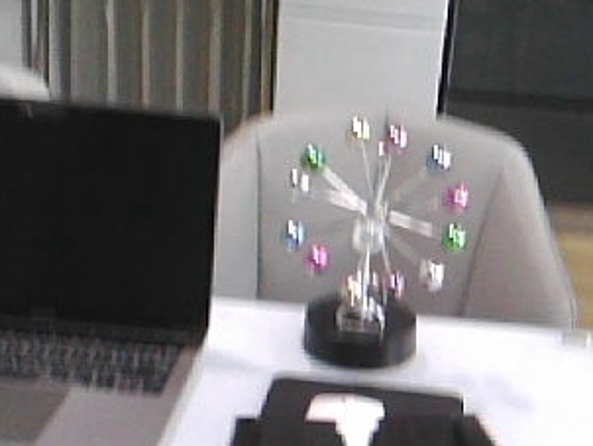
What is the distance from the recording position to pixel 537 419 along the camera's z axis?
79.6 cm

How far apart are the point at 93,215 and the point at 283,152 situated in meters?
0.32

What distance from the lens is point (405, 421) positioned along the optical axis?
0.11 meters

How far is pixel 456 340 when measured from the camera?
92.3 cm

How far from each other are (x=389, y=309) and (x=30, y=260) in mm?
332

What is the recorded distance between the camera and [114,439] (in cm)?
72.2

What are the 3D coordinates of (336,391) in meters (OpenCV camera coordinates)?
(0.034, 0.143, 0.816)

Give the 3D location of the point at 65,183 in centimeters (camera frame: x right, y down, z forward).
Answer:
(-20.6, -3.5, 87.8)

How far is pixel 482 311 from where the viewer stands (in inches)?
41.16

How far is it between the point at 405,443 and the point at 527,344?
844mm

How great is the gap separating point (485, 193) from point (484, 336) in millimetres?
211

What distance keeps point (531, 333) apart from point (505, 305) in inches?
3.15

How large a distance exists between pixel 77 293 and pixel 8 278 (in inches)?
2.53

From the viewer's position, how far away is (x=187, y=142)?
2.820 ft

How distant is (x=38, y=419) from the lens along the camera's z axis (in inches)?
29.15

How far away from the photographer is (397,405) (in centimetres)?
80.0

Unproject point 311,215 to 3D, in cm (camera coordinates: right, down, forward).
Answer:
(1.7, -0.9, 111.5)

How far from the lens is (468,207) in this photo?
3.557ft
